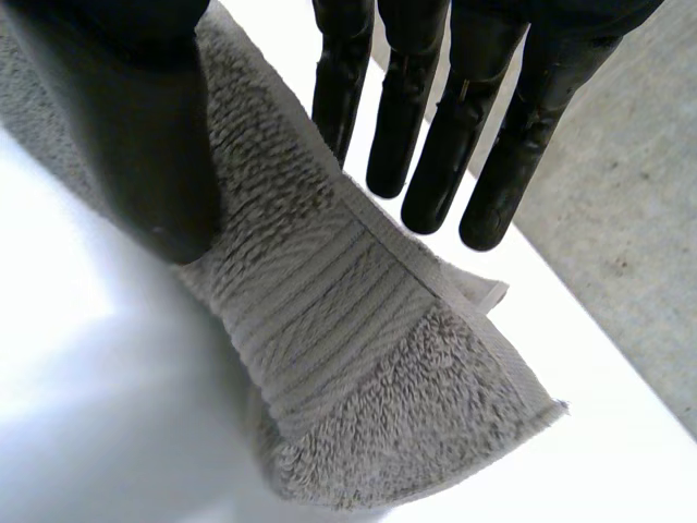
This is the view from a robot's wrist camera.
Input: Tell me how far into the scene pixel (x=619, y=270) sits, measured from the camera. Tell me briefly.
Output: 57.7cm or so.
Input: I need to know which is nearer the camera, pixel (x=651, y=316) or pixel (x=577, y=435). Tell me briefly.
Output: Going with pixel (x=577, y=435).
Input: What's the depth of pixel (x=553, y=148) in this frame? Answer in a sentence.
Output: I'd say 61.8cm.
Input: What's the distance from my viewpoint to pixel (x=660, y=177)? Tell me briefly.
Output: 54.0cm from the camera.
